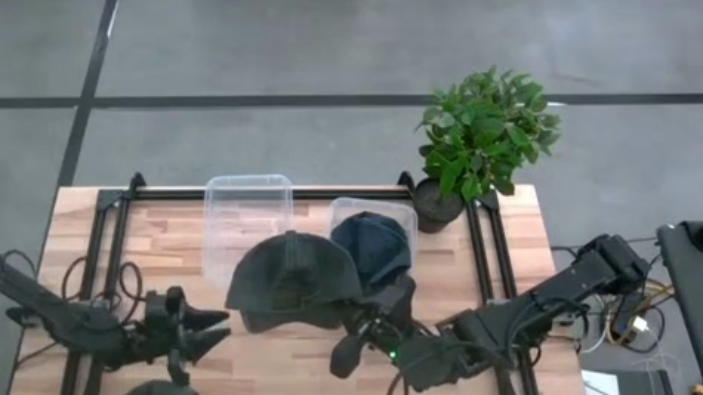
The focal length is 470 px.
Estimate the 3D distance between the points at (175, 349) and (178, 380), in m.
0.046
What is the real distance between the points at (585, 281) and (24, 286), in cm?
81.3
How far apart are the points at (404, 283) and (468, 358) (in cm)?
15.4
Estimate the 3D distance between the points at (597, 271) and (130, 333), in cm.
68.6
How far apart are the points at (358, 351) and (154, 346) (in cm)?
32.5
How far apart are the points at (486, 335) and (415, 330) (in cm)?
9.3
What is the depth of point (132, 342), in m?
0.750
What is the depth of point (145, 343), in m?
0.748
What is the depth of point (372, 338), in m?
0.682
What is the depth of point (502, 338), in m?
0.622
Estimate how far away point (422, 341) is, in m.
0.580
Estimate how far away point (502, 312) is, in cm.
63.5
